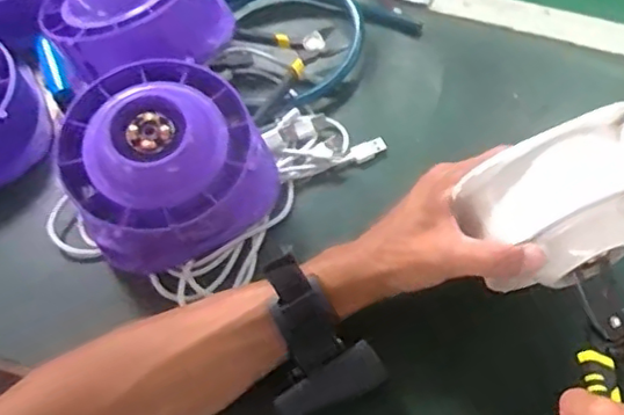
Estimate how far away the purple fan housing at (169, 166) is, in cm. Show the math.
Edges: (110, 72), (211, 252)
True size ≈ 14.8 cm
Size in pixels = √((211 - 110)² + (252 - 72)²) = 206 px
Focal length ≈ 690 px
Distance from the camera = focal length · true size / size in pixels = 690 · 14.8 / 206 = 49.6 cm
